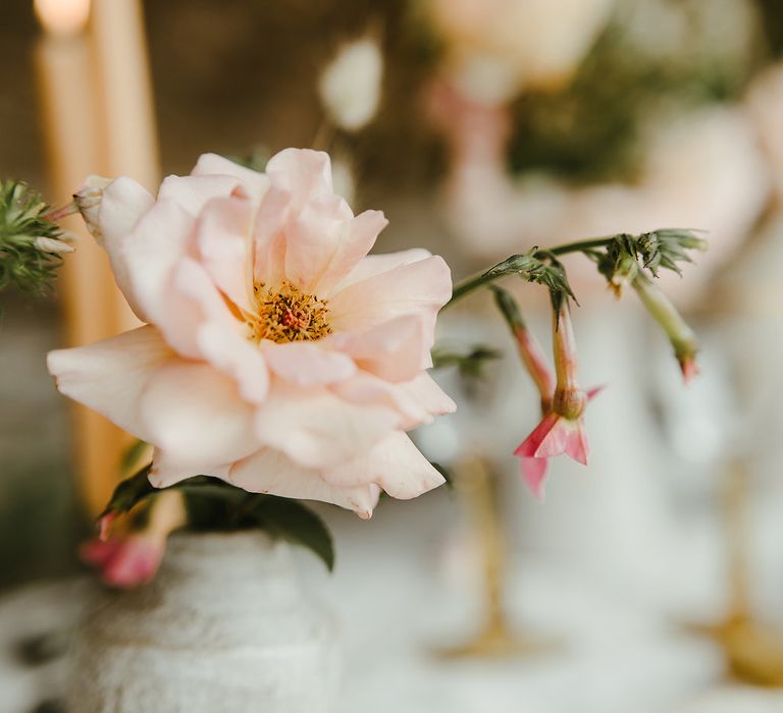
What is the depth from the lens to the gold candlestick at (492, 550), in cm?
57.5
